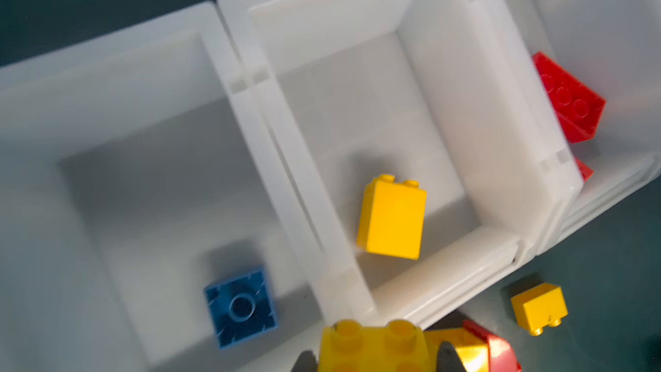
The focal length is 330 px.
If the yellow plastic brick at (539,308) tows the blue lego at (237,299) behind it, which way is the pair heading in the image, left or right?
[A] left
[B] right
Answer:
B
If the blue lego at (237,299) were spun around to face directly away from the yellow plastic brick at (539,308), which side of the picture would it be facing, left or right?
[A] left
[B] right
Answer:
A
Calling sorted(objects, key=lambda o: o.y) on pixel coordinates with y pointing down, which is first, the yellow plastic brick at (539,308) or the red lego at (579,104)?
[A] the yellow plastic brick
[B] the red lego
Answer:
B
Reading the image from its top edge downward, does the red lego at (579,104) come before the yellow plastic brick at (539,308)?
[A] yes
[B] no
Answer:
A
